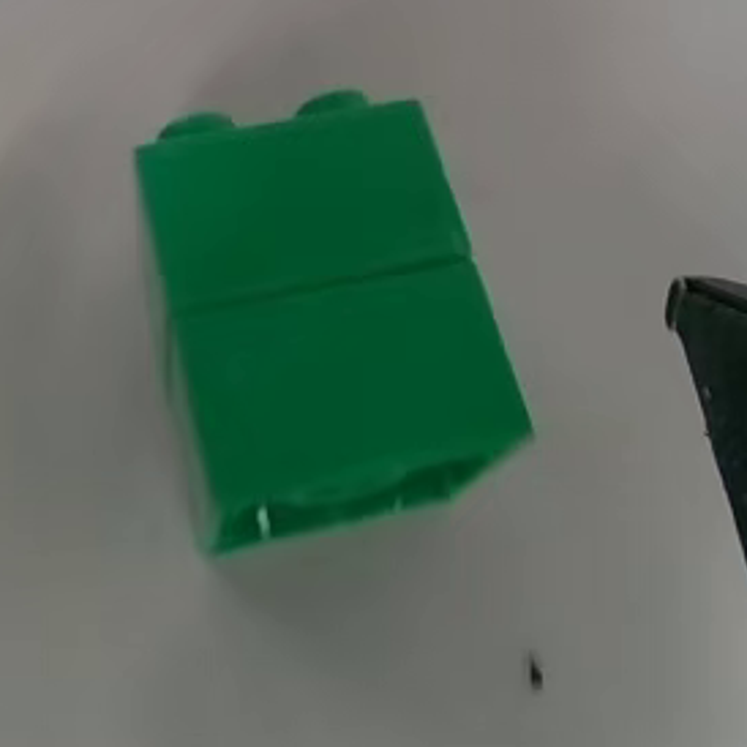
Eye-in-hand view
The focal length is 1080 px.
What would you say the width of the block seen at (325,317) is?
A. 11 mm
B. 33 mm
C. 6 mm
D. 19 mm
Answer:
B
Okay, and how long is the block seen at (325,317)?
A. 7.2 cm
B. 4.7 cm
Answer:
B
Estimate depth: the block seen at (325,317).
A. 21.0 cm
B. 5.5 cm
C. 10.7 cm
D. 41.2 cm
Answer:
C
